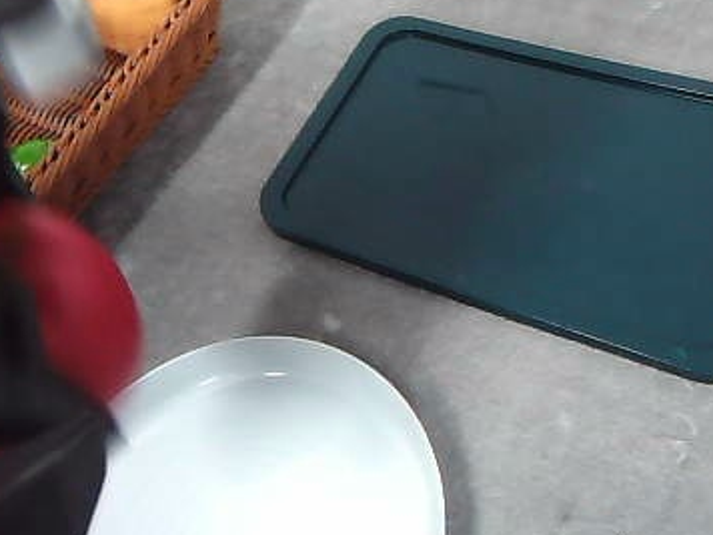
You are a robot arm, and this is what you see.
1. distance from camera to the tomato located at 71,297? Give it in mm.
~273 mm
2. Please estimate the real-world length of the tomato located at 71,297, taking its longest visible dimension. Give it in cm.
~7 cm
